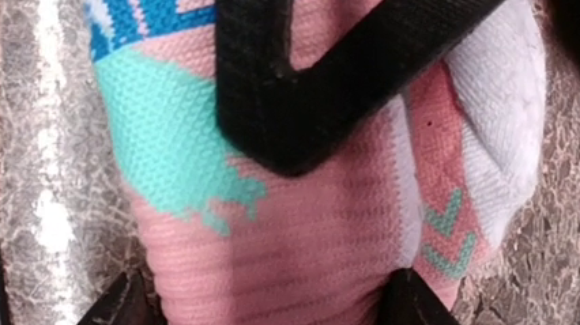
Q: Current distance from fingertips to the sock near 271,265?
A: 0.010 metres.
